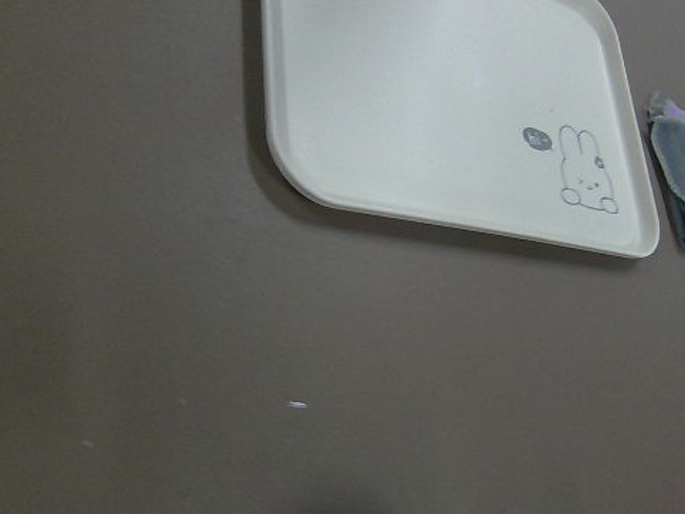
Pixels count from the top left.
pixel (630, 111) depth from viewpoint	19.7 inches
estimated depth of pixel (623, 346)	16.8 inches
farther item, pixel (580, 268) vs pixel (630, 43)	pixel (630, 43)
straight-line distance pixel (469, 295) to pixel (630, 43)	12.9 inches
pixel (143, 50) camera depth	12.1 inches
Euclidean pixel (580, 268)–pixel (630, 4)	11.4 inches
